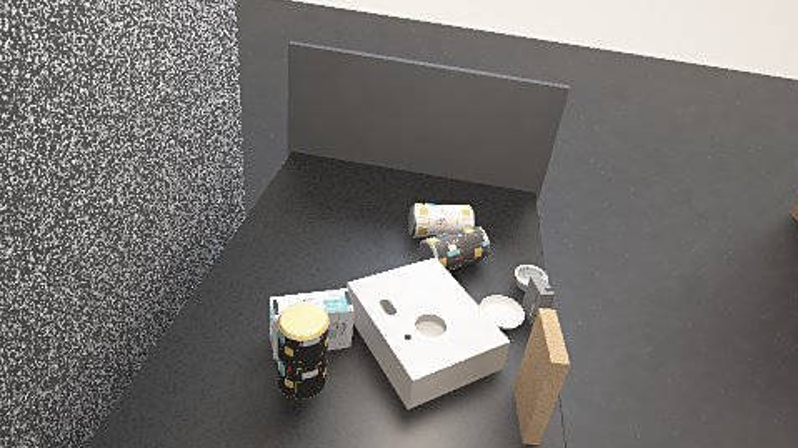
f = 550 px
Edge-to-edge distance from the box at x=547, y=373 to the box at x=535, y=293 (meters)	0.13 metres
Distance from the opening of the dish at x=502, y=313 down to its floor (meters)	0.01 metres
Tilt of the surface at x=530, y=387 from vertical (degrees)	0°
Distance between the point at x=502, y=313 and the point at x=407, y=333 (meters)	0.21 metres
